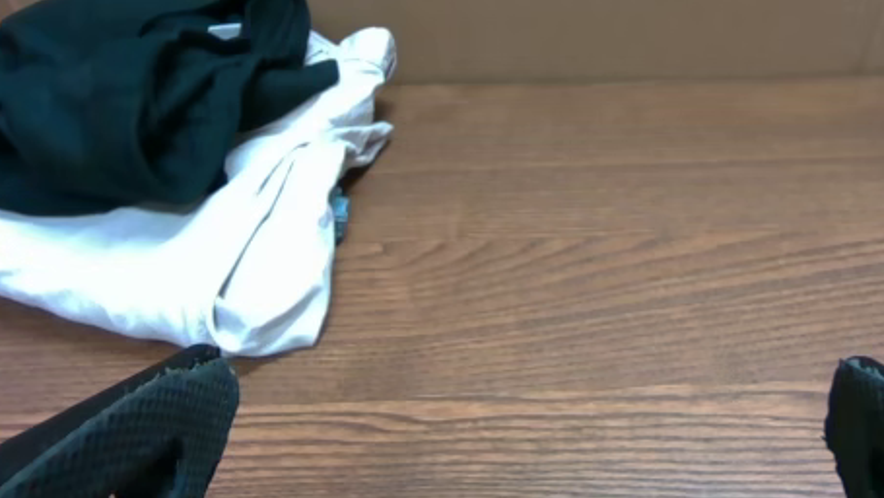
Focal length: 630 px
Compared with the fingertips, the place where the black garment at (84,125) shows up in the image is higher.
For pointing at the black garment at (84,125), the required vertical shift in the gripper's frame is down.
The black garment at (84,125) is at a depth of 30.5 centimetres.
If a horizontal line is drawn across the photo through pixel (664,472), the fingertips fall above it.
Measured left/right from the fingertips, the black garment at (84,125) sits 21.8 centimetres to the left.
